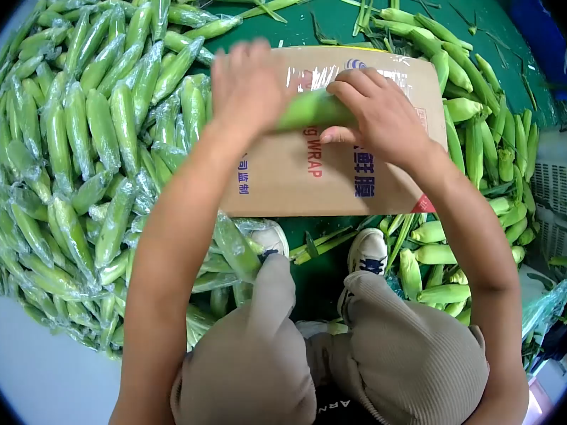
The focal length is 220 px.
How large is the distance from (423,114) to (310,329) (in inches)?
23.14

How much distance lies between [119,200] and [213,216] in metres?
0.236

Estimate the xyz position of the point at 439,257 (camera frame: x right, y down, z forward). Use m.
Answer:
(0.462, 0.133, 0.513)

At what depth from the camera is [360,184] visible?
338mm

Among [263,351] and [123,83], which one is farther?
[123,83]

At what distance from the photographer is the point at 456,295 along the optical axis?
475 mm

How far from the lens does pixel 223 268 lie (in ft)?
1.652

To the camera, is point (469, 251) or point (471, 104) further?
point (471, 104)

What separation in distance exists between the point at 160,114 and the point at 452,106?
70.6 centimetres

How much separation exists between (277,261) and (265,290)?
12.6cm

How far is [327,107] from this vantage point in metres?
0.275

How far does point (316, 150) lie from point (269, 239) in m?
0.264

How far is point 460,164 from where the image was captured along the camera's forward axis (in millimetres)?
395

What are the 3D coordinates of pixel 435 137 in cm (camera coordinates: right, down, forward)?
(27.6, -13.6, 30.7)

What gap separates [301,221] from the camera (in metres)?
0.560

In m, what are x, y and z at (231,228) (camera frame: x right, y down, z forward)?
(-0.089, 0.028, 0.366)

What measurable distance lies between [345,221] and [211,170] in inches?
16.65

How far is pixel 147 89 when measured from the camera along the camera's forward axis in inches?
14.98

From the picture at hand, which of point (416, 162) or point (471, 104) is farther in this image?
point (471, 104)

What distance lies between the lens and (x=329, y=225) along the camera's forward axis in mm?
568

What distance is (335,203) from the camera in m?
0.346
